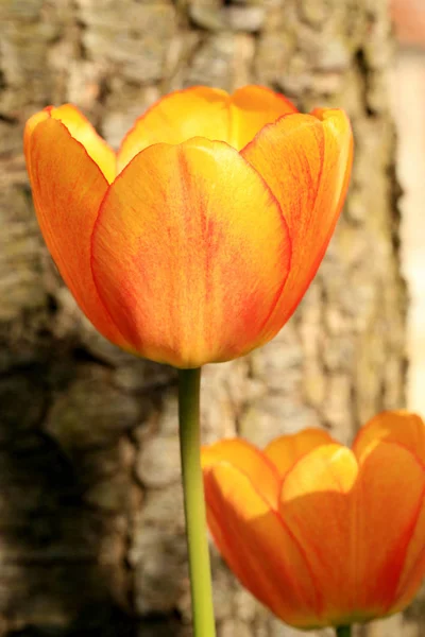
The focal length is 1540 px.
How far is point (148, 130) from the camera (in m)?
0.369
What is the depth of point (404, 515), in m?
0.351
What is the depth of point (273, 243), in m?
0.316
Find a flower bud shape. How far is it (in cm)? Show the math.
Position in the image: (190, 217)
Edges: (47, 242), (346, 188)
Apparent span = √((346 − 47)² + (242 − 188)²) = 304 px
True span ≈ 6.3 cm
Depth = focal length × true span / apparent span = 1540 × 6.3 / 304 = 31.9 cm
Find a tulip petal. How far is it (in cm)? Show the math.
Position in the image: (67, 210)
Edges: (44, 113), (114, 342)
Apparent span = √((114 − 44)² + (342 − 113)²) = 239 px
True span ≈ 5.0 cm
Depth = focal length × true span / apparent span = 1540 × 5.0 / 239 = 32.2 cm
